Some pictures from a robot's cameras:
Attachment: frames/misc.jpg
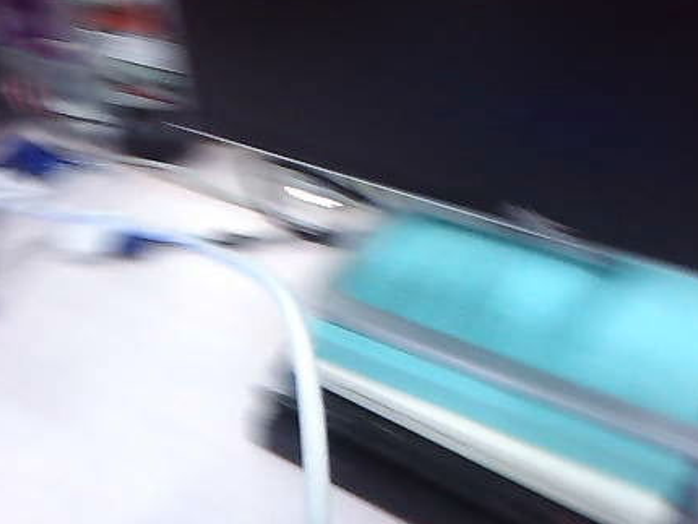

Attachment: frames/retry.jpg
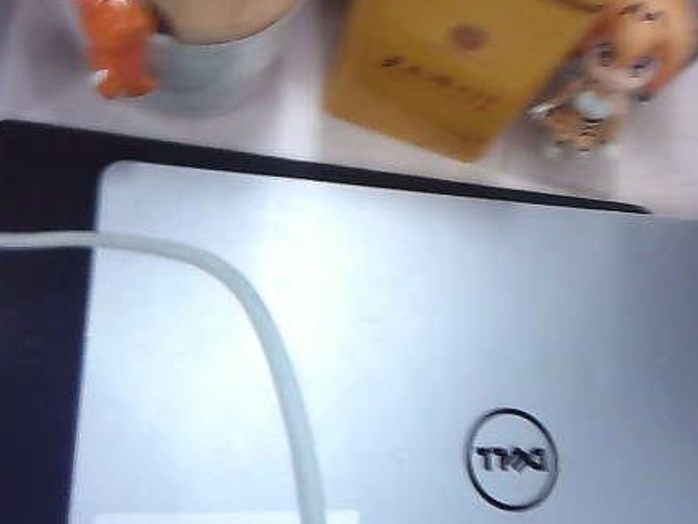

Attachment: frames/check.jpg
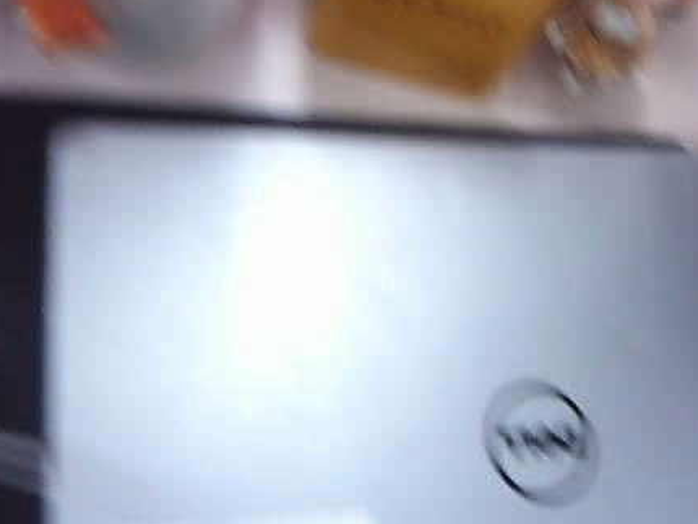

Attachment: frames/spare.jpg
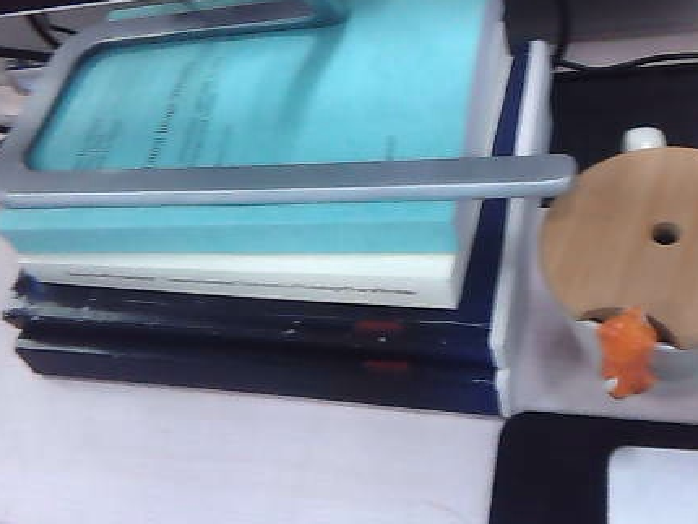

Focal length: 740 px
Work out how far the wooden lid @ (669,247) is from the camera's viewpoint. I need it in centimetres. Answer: 30.0 centimetres
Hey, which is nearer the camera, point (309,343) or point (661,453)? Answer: point (661,453)
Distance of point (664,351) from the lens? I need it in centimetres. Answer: 28.4 centimetres
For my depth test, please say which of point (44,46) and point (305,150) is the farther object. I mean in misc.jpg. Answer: point (44,46)
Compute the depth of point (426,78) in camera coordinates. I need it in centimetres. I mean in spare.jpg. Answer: 37.5 centimetres
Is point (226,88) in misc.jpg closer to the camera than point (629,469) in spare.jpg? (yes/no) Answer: no
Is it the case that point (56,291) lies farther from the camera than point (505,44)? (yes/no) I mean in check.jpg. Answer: no
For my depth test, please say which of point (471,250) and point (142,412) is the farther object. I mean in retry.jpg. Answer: point (471,250)
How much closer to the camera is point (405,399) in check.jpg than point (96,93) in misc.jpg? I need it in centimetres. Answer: 60.2 centimetres
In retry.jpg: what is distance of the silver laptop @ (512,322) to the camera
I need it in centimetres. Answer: 30.9 centimetres
